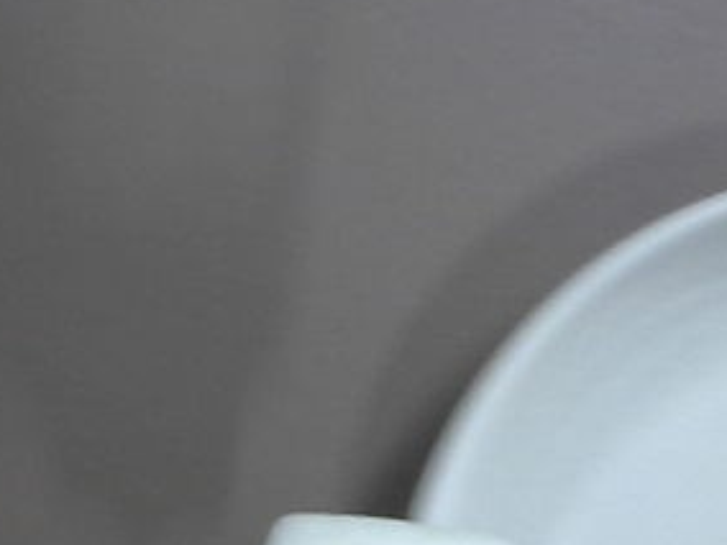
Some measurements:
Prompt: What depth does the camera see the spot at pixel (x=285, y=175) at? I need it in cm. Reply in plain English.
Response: The spot at pixel (x=285, y=175) is at a depth of 27 cm.

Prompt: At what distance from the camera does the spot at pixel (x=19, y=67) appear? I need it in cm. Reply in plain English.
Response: Looking through the camera, the spot at pixel (x=19, y=67) is about 27 cm away.

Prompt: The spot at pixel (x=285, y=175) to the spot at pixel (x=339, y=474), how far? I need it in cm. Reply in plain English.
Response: Going straight from the spot at pixel (x=285, y=175) to the spot at pixel (x=339, y=474) covers 7 cm.

